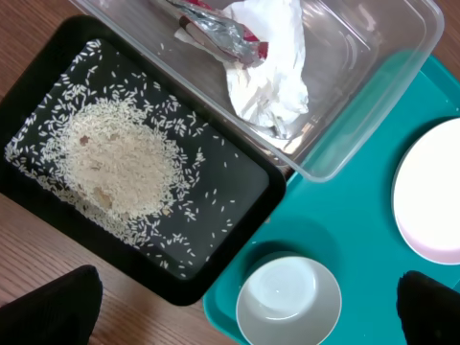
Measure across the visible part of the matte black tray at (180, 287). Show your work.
Physical size ≈ 29.5 cm
Edges: (17, 82), (235, 253)
Size in pixels = √((235 - 17)² + (253 - 82)²) = 277 px
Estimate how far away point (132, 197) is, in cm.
34.8
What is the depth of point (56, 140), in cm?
32.9
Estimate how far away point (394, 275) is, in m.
0.41
